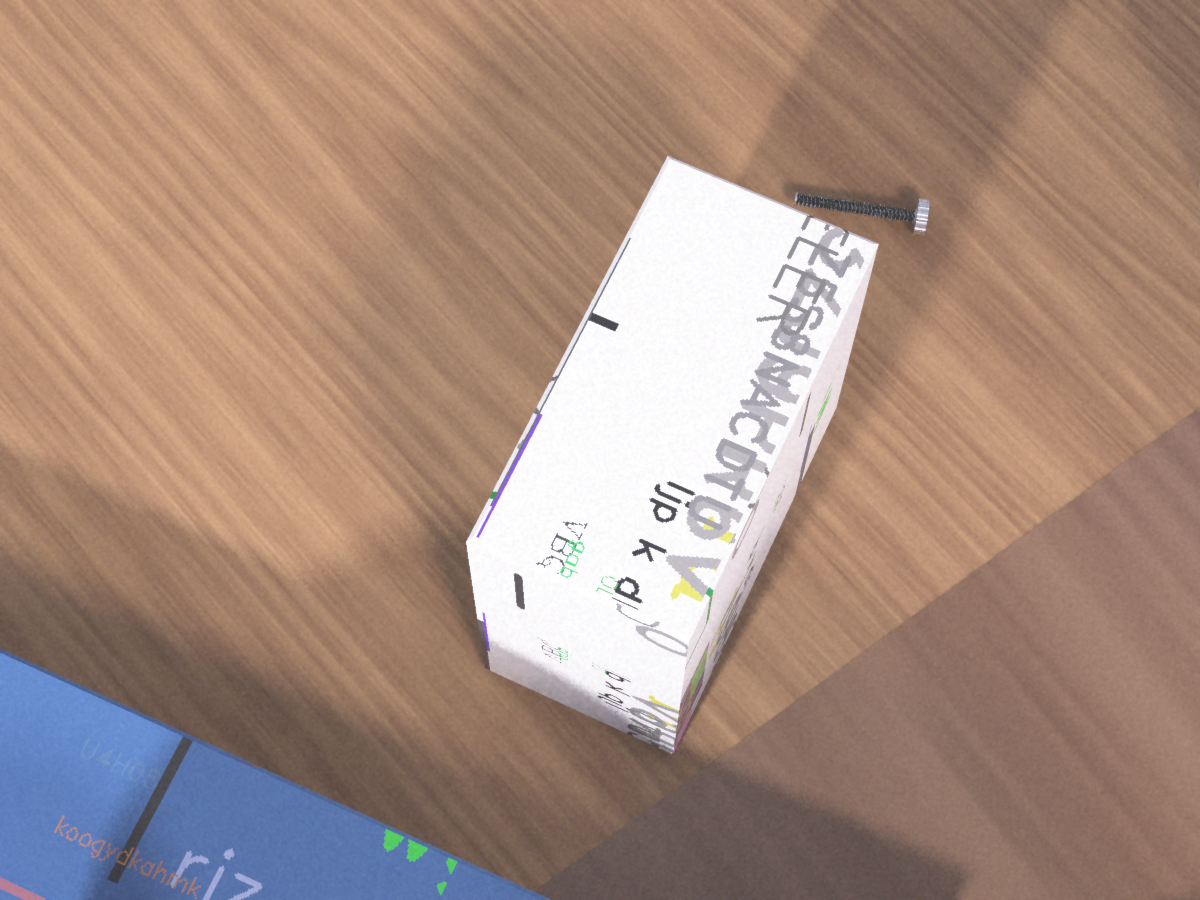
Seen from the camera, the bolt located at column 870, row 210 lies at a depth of 45 cm.
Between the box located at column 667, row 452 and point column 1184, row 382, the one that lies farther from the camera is point column 1184, row 382.
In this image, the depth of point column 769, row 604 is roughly 43 cm.
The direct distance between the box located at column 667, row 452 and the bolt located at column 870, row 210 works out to 11 cm.
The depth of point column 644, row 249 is 38 cm.
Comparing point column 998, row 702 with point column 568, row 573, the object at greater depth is point column 998, row 702.
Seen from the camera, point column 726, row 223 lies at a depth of 38 cm.
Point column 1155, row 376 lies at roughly 44 cm from the camera.
